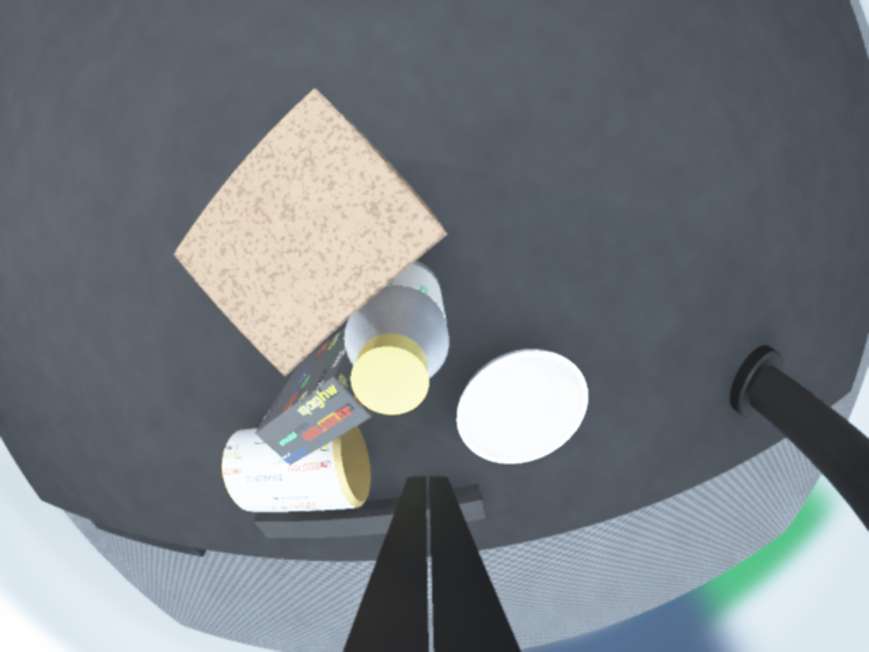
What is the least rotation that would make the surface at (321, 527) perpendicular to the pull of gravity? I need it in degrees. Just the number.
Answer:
1
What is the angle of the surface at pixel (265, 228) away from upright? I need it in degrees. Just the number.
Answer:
90
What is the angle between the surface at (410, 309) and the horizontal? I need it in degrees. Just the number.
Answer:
63
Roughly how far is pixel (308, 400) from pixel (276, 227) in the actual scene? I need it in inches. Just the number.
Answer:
4.4
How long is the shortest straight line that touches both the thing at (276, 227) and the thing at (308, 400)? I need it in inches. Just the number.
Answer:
1.4
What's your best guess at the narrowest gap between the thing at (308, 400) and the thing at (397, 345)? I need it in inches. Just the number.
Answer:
0.3
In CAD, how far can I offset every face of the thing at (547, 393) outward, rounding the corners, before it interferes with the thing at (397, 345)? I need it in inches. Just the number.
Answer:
1.8
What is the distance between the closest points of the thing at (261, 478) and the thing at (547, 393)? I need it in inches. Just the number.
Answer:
3.3
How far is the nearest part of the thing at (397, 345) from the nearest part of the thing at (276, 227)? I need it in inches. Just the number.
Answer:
0.3
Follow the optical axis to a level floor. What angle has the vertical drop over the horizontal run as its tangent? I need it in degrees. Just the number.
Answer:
69
